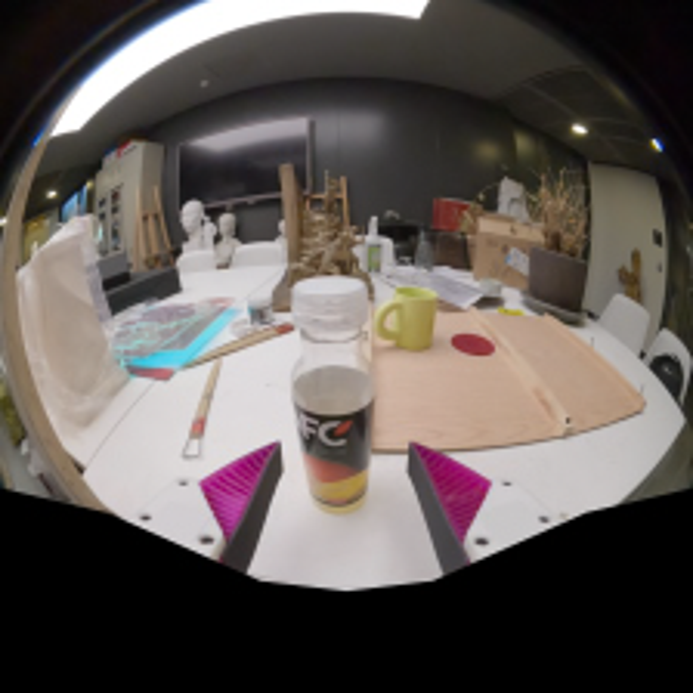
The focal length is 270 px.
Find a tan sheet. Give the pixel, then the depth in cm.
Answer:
(512, 378), 37.7 cm

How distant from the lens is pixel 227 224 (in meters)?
2.177

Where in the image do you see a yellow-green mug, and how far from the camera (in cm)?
[406,317], 44.3 cm

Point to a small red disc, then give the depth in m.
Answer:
(471, 344), 0.484 m

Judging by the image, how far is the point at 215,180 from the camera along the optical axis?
2.124 m

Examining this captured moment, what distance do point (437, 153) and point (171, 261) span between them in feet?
9.948

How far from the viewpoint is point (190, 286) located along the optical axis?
0.987 m

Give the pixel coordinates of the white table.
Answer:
[527, 496]

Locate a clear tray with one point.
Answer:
[162, 329]

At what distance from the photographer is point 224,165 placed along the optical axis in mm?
2060

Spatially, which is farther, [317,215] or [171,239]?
[171,239]

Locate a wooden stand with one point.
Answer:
[320, 233]

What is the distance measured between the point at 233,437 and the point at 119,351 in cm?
35.4

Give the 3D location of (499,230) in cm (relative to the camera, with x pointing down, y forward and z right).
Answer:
(-46.5, 89.9, 61.5)

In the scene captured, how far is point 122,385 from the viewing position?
13.44 inches

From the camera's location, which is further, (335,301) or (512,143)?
(512,143)

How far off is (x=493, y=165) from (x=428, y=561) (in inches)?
127.82

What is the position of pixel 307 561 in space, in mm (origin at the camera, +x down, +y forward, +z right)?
(168, 157, -31)

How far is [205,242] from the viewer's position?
2.217m

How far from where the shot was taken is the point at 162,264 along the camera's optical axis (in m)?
2.324

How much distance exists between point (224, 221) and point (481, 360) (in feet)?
8.267

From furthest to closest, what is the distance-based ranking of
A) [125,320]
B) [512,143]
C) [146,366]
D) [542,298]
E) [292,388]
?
[512,143], [542,298], [125,320], [146,366], [292,388]

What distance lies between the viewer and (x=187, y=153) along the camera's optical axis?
1.937 metres
